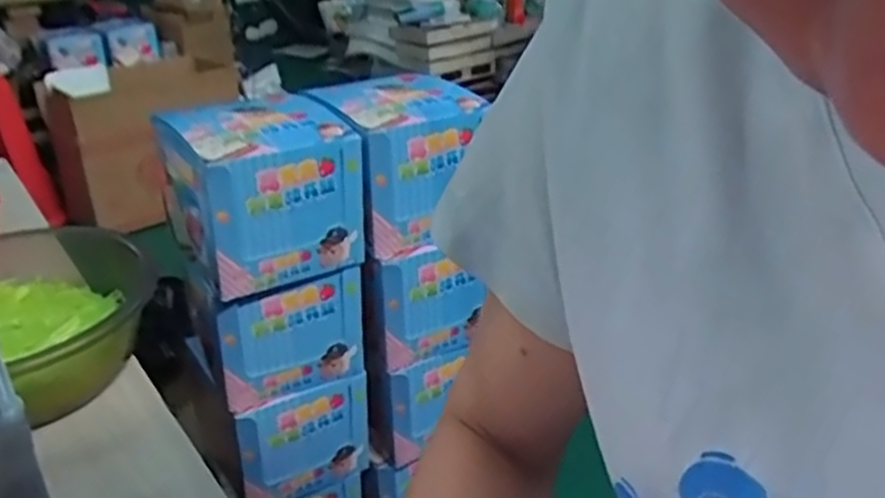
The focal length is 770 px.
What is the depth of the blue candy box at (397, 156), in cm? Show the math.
Edge pixels: (304, 94), (476, 94)
Actual size: about 17.8 cm
Size in the image = 476 - 304 = 172 px
Depth = focal length * actual size / size in the image = 770 * 17.8 / 172 = 79.7 cm
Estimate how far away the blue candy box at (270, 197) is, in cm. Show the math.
Edge pixels: (164, 197), (363, 197)
Actual size: about 18.7 cm
Size in the image = 363 - 164 = 199 px
Depth = focal length * actual size / size in the image = 770 * 18.7 / 199 = 72.4 cm
